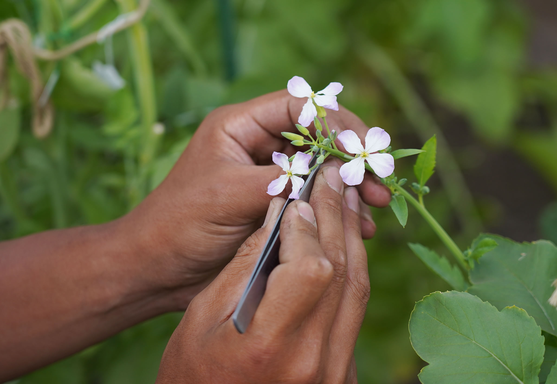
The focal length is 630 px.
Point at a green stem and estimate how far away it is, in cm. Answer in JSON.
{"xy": [419, 209], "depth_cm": 37.2}
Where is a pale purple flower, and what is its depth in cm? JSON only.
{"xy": [366, 155], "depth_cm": 34.9}
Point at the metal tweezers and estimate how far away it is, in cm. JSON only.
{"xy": [267, 261], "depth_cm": 33.1}
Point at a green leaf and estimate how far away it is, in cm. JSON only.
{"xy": [440, 266], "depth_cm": 36.8}
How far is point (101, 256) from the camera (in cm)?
44.8
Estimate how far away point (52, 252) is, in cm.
46.0
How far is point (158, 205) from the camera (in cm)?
43.1
